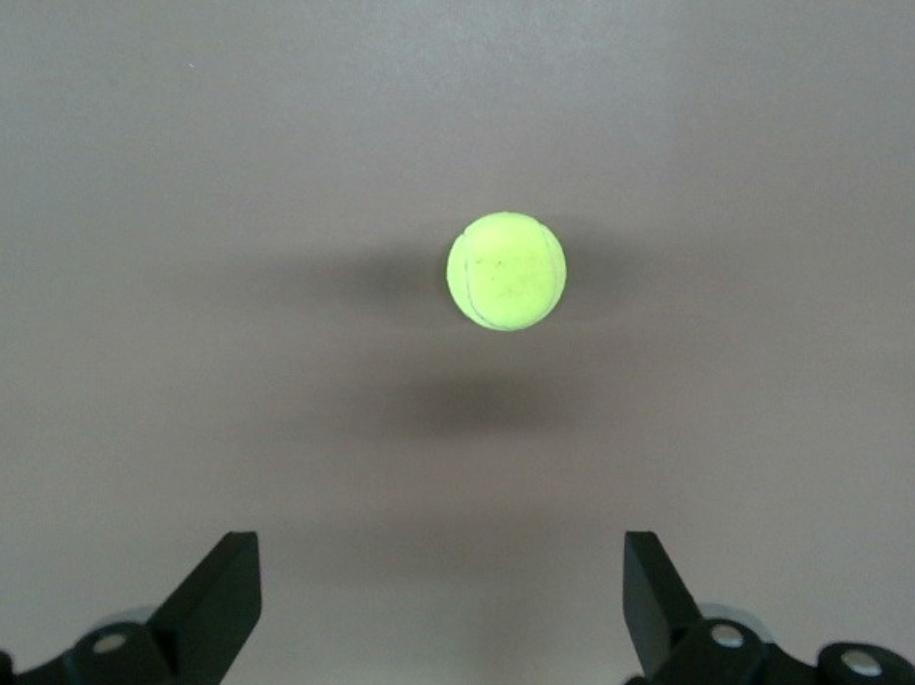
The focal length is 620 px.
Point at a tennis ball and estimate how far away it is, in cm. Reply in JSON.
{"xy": [505, 273], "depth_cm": 31.9}
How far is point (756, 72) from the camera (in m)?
0.344
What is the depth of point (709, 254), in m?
0.372
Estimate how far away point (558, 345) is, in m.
0.387
